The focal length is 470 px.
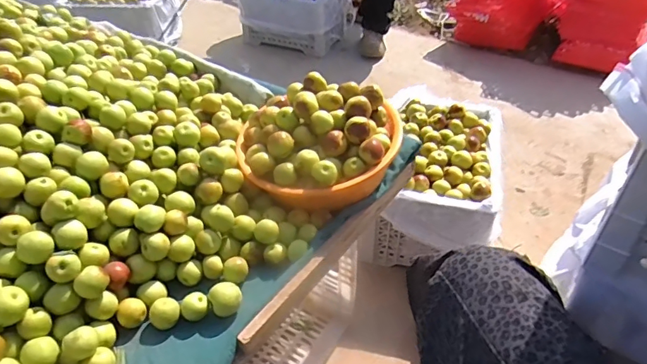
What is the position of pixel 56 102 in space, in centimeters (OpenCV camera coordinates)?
(-39.8, -11.8, 69.5)

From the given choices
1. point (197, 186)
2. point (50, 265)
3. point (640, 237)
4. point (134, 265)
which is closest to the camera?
point (640, 237)

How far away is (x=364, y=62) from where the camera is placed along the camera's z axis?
92.87 inches

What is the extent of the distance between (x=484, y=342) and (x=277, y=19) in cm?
191.0

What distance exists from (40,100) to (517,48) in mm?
2148

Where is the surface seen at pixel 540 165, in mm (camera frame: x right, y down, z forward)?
(706, -54, 1519)

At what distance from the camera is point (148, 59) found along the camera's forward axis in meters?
0.925

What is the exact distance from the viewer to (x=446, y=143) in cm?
116.9

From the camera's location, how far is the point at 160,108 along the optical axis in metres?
0.804

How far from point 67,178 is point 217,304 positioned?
0.264 m

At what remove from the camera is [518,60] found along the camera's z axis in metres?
2.257

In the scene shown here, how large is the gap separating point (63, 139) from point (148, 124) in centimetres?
12.4

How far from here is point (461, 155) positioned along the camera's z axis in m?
1.087

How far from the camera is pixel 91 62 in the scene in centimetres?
84.4

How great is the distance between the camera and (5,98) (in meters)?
0.644

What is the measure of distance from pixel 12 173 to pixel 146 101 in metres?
0.256

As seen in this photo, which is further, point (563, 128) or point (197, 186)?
point (563, 128)

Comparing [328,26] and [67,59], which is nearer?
[67,59]

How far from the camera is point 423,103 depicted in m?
1.301

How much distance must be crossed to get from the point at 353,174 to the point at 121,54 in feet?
1.944

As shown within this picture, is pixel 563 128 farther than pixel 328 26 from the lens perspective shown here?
No

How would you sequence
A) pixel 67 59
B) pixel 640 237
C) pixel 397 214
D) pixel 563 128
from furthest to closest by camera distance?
pixel 563 128
pixel 397 214
pixel 67 59
pixel 640 237

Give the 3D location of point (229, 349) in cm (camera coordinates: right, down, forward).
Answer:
(-11.5, 20.4, 56.7)
